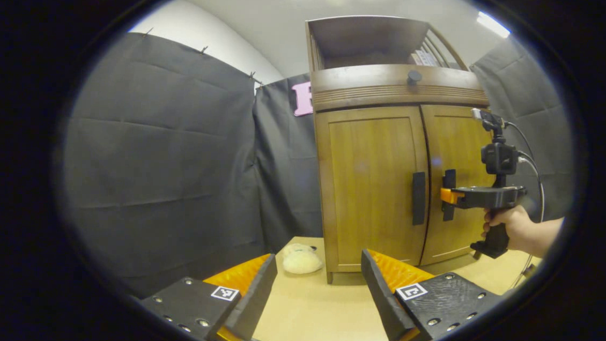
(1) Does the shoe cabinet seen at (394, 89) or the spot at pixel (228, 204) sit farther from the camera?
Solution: Given the shoe cabinet seen at (394, 89) and the spot at pixel (228, 204), the farther one from the lens is the spot at pixel (228, 204).
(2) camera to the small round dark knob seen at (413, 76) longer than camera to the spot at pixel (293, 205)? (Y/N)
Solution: N
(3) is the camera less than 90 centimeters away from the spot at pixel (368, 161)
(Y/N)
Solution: Y
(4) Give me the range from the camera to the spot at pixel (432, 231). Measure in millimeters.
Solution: Along the camera's viewing axis, the spot at pixel (432, 231) is 331 millimeters out.
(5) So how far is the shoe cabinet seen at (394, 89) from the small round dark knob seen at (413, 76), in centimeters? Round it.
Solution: Measured in 3D, the distance from the shoe cabinet seen at (394, 89) to the small round dark knob seen at (413, 76) is 7 centimeters.
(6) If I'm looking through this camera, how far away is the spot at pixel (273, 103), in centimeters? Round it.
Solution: The camera is separated from the spot at pixel (273, 103) by 135 centimeters.
